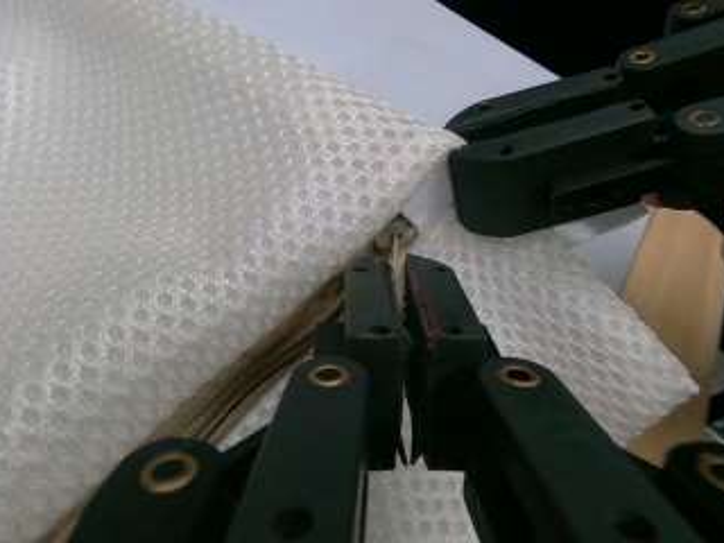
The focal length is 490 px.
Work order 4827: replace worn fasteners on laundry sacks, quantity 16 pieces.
Query: How far does the camera sit from pixel (306, 390)?
Result: around 6.5 centimetres
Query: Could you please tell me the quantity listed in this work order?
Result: 16 pieces
Query: closest to cam between pixel (378, 320) and the zipper at (252, 378)?
Result: pixel (378, 320)
Query: What is the true 3D distance from pixel (602, 173) to the zipper at (252, 378)?
Result: around 10.0 centimetres
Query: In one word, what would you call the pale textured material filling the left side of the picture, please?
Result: Mesh
Query: Need depth of pixel (123, 261) from the camera.
Result: around 13.7 centimetres
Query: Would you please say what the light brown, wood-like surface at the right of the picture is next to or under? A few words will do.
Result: Under the white mesh item's corner
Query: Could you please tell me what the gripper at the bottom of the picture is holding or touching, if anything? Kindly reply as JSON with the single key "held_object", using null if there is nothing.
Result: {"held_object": "zipper pull"}
